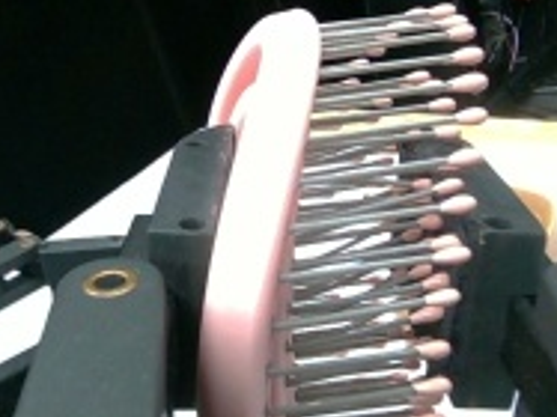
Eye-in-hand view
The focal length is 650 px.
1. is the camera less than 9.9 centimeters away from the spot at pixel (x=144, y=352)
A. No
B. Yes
B
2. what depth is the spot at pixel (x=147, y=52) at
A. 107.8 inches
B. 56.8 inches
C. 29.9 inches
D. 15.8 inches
B
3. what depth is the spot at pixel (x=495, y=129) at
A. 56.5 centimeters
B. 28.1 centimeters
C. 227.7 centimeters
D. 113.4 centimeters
A
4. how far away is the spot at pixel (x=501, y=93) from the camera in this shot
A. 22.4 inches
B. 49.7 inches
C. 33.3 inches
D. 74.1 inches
D
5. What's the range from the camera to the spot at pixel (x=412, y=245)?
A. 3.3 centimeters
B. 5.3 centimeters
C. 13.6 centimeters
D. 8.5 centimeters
D
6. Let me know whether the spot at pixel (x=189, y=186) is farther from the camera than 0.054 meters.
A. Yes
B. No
A
